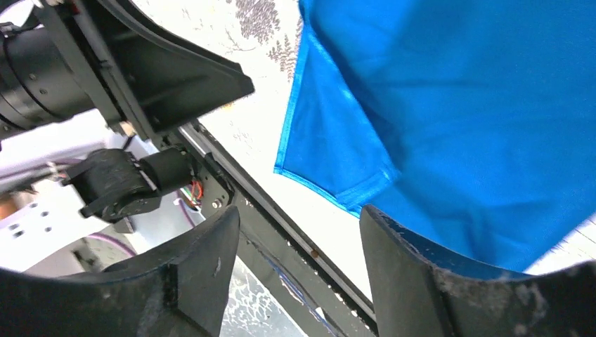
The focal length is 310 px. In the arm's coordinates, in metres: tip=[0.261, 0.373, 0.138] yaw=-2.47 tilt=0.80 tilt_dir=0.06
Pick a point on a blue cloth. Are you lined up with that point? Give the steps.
Blue cloth: pixel (439, 126)
Going straight down, the gripper lands at: (405, 140)
Error right in the picture ≈ 0.024 m
Error up in the picture ≈ 0.016 m
Picture right, in the arm's axes = (cos(yaw), sin(yaw)) = (cos(-2.47), sin(-2.47)) = (-0.783, -0.622)
Picture up, in the arm's axes = (-sin(yaw), cos(yaw)) = (0.622, -0.783)
Move = error right * picture right + error up * picture up = 0.024 * (-0.783, -0.622) + 0.016 * (0.622, -0.783) = (-0.009, -0.027) m
New position = tip + move = (0.261, 0.373) + (-0.009, -0.027) = (0.252, 0.346) m
Distance to move = sqrt((-0.009)^2 + (-0.027)^2) = 0.028 m
Lined up (within 0.02 m)? 0.028 >= 0.02, so no
